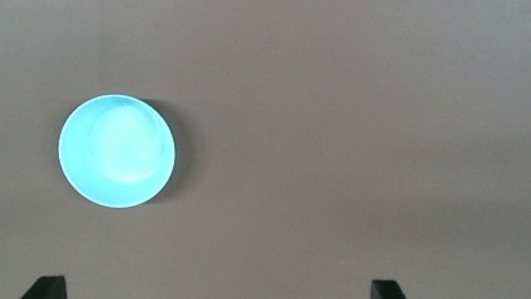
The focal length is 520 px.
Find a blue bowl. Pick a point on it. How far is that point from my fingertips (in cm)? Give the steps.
Where the fingertips would meet: at (224, 291), depth ≈ 16.4 cm
Blue bowl: at (117, 150), depth ≈ 57.6 cm
Ahead = object depth - fingertip depth = 57.6 - 16.4 = 41.2 cm
Right of the fingertips ≈ -14.6 cm
Down from the fingertips ≈ -0.6 cm
Total distance = √(ahead² + right² + down²) = √(41.2² + (-14.6)² + (-0.6)²) = 43.7 cm
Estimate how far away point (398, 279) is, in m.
0.596
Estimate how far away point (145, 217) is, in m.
0.588
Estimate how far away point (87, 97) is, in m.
0.569
